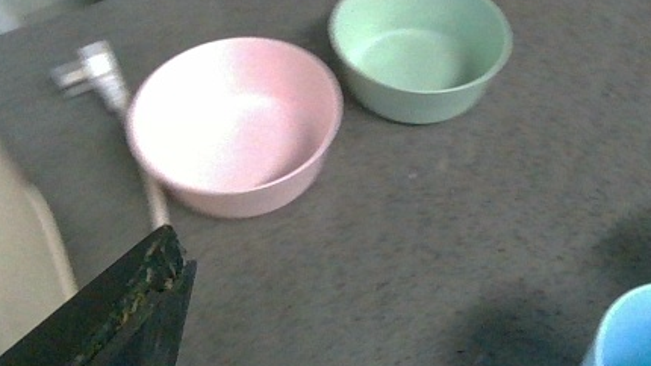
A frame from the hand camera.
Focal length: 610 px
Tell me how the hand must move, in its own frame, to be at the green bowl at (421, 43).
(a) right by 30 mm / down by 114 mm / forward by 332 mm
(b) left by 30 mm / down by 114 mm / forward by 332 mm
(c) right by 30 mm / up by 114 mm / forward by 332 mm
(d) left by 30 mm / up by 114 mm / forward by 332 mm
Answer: a
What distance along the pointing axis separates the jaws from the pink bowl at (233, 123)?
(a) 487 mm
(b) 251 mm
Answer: b
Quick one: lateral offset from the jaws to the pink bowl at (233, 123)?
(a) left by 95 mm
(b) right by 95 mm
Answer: a
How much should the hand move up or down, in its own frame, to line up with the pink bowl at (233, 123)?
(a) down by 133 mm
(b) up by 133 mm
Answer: a
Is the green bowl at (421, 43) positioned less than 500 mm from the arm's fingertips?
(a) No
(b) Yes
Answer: b
